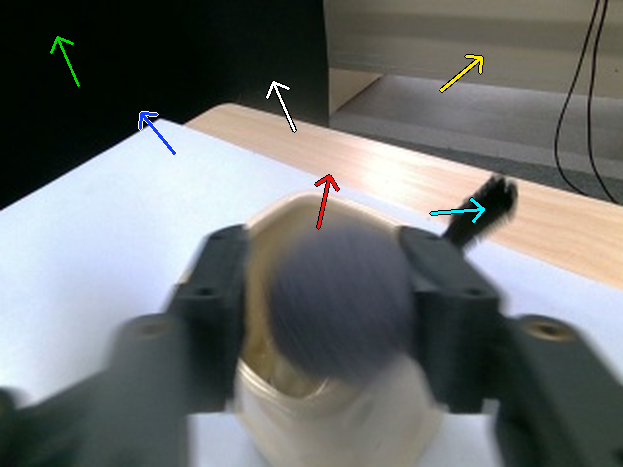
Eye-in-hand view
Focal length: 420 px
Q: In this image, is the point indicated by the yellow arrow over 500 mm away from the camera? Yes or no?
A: yes
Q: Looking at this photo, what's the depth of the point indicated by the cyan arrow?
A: Depth: 125 mm.
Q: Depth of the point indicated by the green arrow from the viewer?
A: The camera is 699 mm from the point indicated by the green arrow.
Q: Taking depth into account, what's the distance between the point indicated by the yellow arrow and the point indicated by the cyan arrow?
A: Straight line: 1340 mm.
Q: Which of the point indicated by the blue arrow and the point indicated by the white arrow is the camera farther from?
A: The more distant is the point indicated by the white arrow.
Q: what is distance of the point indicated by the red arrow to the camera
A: 413 mm from the camera.
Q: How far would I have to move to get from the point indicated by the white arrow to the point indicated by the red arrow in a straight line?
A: Approximately 785 mm.
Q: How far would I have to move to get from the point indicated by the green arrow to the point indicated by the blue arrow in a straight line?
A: It's about 197 mm.
